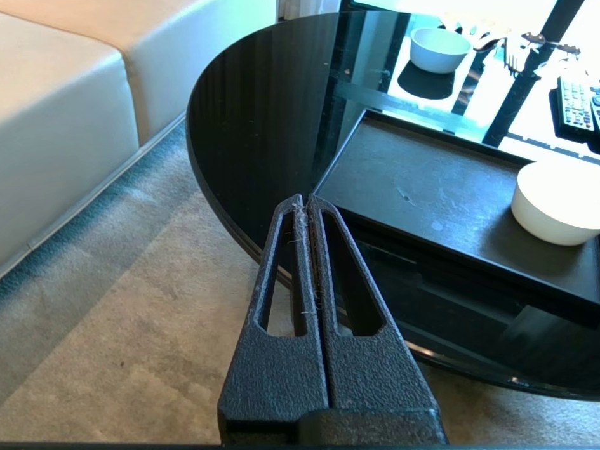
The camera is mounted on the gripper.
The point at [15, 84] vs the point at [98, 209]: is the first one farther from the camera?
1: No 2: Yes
1

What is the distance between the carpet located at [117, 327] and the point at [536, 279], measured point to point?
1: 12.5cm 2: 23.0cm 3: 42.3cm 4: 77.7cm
4

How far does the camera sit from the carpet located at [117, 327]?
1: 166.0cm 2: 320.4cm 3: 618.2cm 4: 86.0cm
4

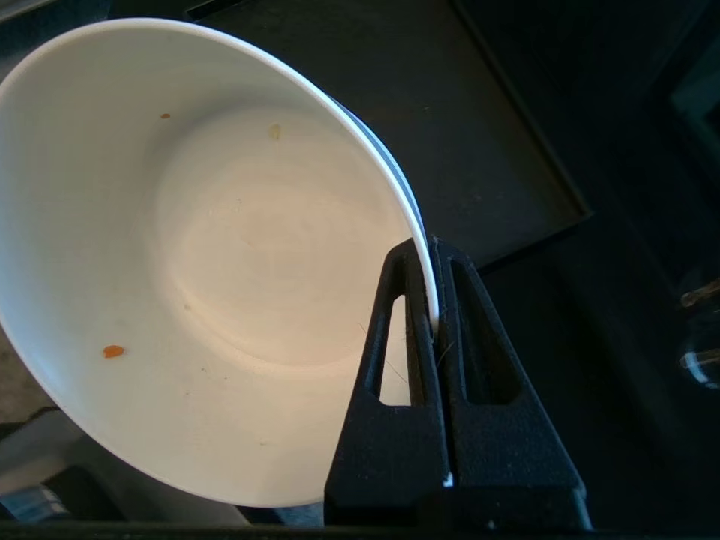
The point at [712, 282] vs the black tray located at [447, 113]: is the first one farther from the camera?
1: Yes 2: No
2

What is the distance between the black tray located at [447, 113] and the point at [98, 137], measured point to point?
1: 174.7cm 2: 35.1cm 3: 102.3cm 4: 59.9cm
2

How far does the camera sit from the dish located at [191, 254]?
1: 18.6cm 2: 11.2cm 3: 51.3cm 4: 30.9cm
1

